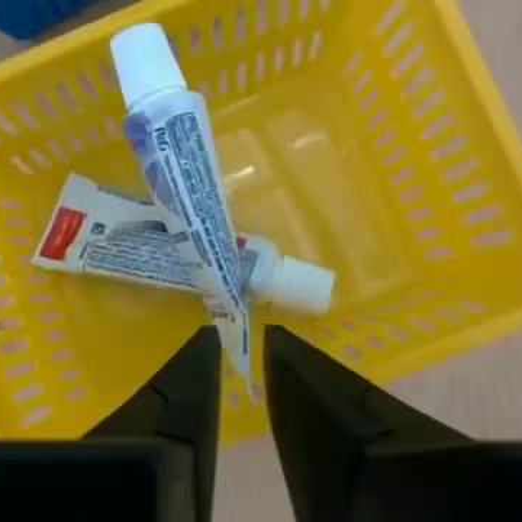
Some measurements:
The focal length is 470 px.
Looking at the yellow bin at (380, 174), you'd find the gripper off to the left in this shot.
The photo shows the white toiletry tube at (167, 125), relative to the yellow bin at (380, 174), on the left.
